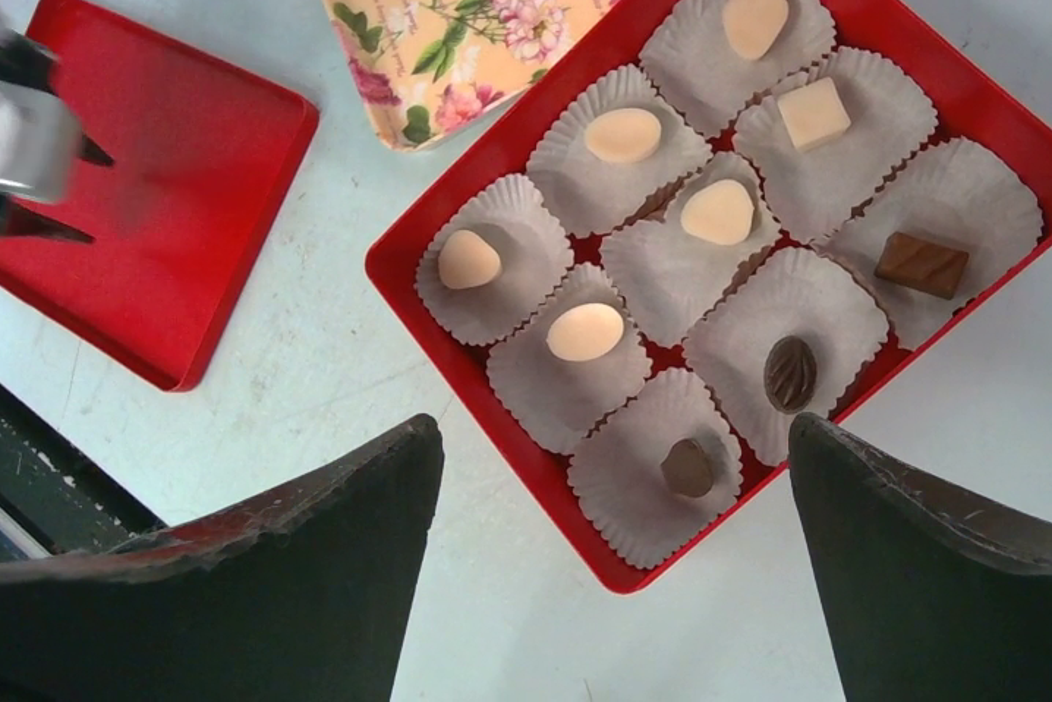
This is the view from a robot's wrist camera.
Relative to the photo, should the chocolate seen at <922, 265> be pushed down or up so it arrives at the red box seen at <982, 115>?
Answer:
Up.
I'm trying to figure out the layout here. Is the flower-printed tray seen at <443, 53> on the left or the right of the red box seen at <982, 115> in the photo?
Answer:
Left.
Is the chocolate seen at <922, 265> more than 2 in in width?
Answer:
No.
In the wrist camera image, does the flower-printed tray seen at <443, 53> need to be moved right or left to be at the chocolate seen at <922, 265>?
Answer:
Right.
With respect to the chocolate seen at <922, 265>, does the flower-printed tray seen at <443, 53> appear down or up in the frame?
Answer:
Up.
